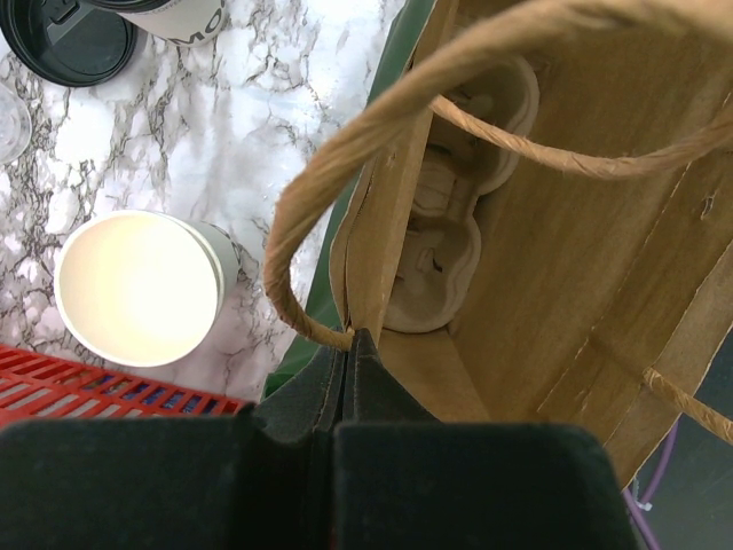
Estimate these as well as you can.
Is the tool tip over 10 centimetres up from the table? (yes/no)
Yes.

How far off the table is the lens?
Around 37.2 centimetres.

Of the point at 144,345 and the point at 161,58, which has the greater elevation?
The point at 144,345.

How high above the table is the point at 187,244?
Around 12.3 centimetres.

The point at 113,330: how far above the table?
Around 12.0 centimetres.

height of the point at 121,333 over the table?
Around 12.0 centimetres.

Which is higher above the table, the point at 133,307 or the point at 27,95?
The point at 133,307.

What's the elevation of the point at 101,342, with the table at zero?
Around 12.4 centimetres.

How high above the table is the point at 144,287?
Around 11.3 centimetres.

